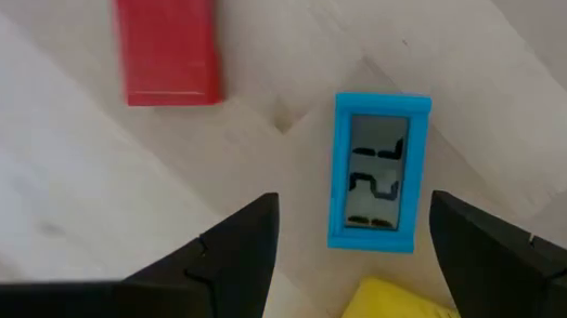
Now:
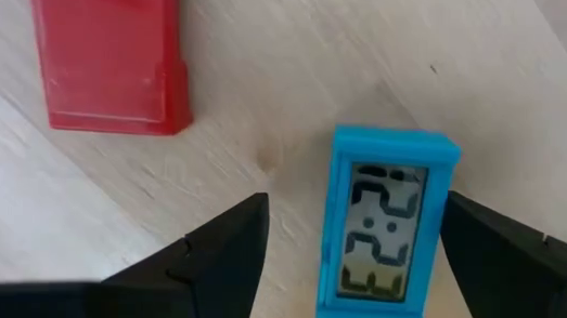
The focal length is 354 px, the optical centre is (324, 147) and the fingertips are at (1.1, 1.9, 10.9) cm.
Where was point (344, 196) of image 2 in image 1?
[345, 143]
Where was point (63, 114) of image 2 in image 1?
[137, 93]
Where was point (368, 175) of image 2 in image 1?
[363, 126]
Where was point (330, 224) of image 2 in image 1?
[336, 167]
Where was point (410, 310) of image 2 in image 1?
[403, 237]
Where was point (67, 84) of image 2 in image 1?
[140, 70]
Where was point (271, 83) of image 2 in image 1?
[283, 62]
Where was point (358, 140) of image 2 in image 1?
[353, 97]
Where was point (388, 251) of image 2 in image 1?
[383, 187]
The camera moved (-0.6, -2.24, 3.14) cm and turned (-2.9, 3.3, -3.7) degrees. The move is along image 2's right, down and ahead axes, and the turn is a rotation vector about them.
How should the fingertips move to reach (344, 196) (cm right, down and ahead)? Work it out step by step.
Same point in image 1: (345, 143)
Lens distortion: small
Without the rotation = (345, 143) rotated by (2.9, -3.3, 3.7) degrees = (325, 126)
Disparity in y = 126 - 196 = -70 px
Pixels from centre = 126 - 147 = -21 px
Depth = (focal length × move down - pixels from centre × move ahead) / disparity = (354 × (-2.24) - (-21) × 3.14) / (-70) = (-792.96 - (-65.94)) / (-70) = -727.02 / (-70) = 10.4 cm
Right of the camera = (x - centre x) × depth / focal length = (344 - 324) × 10.4 / 354 = 0.6 cm
Down from the camera = (y - centre y) × depth / focal length = (196 - 147) × 10.4 / 354 = 1.4 cm
Offset = (right, down, depth) - fingertips = (0.6, 1.4, 10.4) - (1.1, 1.9, 10.9) = (-0.5, -0.5, -0.5) cm
Would closing now pinch that exact spot? yes
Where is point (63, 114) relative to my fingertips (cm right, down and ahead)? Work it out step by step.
Same point in image 1: (137, 93)
Lens distortion: small
Without the rotation = (137, 93) rotated by (2.9, -3.3, 3.7) degrees = (113, 59)
Disparity in y = 59 - 114 = -55 px
Pixels from centre = 59 - 147 = -88 px
Depth = (focal length × move down - pixels from centre × move ahead) / disparity = (354 × (-2.24) - (-88) × 3.14) / (-55) = (-792.96 - (-276.32)) / (-55) = -516.64 / (-55) = 9.4 cm
Right of the camera = (x - centre x) × depth / focal length = (63 - 324) × 9.4 / 354 = -6.9 cm
Down from the camera = (y - centre y) × depth / focal length = (114 - 147) × 9.4 / 354 = -0.9 cm
Offset = (right, down, depth) - fingertips = (-6.9, -0.9, 9.4) - (1.1, 1.9, 10.9) = (-8.0, -2.8, -1.5) cm
Would closing now pinch that exact spot? no
